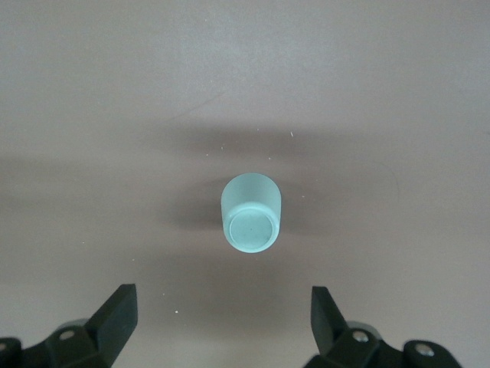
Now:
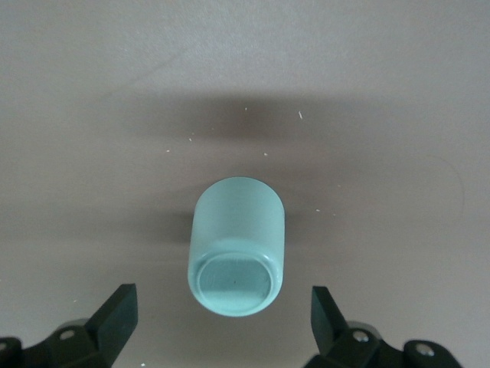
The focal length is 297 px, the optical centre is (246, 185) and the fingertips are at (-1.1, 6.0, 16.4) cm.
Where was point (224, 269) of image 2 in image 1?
[245, 221]
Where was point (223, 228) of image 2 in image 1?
[243, 198]
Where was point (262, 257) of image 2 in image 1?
[267, 213]
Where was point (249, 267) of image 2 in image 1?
[260, 220]
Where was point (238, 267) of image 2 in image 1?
[253, 220]
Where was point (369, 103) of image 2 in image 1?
[335, 128]
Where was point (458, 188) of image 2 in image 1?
[394, 184]
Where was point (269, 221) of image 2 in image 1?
[271, 197]
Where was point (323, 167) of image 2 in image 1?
[307, 168]
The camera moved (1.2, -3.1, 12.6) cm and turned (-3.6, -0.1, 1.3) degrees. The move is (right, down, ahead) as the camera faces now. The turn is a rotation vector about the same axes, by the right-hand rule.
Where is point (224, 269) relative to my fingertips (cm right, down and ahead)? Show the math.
Match in image 1: (245, 221)
Lens distortion: small
With the camera's turn undone = (245, 221) rotated by (3.6, 0.1, -1.3) degrees = (246, 202)
Shift in y = 202 - 269 = -67 px
Pixels from centre = 202 - 185 = 17 px
Depth = (focal length * move down - pixels from centre * move ahead) / shift = (297 * (-3.1) - 17 * 12.6) / (-67) = (-920.7 - 214.2) / (-67) = -1134.9 / (-67) = 16.9 cm
Right of the camera = (x - centre x) * depth / focal length = (224 - 246) * 16.9 / 297 = -1.3 cm
Down from the camera = (y - centre y) * depth / focal length = (269 - 185) * 16.9 / 297 = 4.8 cm
From the fingertips = (right, down, depth) - fingertips = (-1.3, 4.8, 16.9) - (-1.1, 6.0, 16.4) = (-0.2, -1.2, 0.5) cm
Is that point where the fingertips would close? maybe
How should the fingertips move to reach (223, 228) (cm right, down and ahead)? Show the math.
Match in image 1: (243, 198)
Lens distortion: small
With the camera's turn undone = (243, 198) rotated by (3.6, 0.1, -1.3) degrees = (244, 179)
Shift in y = 179 - 228 = -49 px
Pixels from centre = 179 - 185 = -6 px
Depth = (focal length * move down - pixels from centre * move ahead) / shift = (297 * (-3.1) - (-6) * 12.6) / (-49) = (-920.7 - (-75.6)) / (-49) = -845.1 / (-49) = 17.2 cm
Right of the camera = (x - centre x) * depth / focal length = (223 - 246) * 17.2 / 297 = -1.3 cm
Down from the camera = (y - centre y) * depth / focal length = (228 - 185) * 17.2 / 297 = 2.5 cm
From the fingertips = (right, down, depth) - fingertips = (-1.3, 2.5, 17.2) - (-1.1, 6.0, 16.4) = (-0.2, -3.5, 0.8) cm
Is that point where the fingertips would close? no
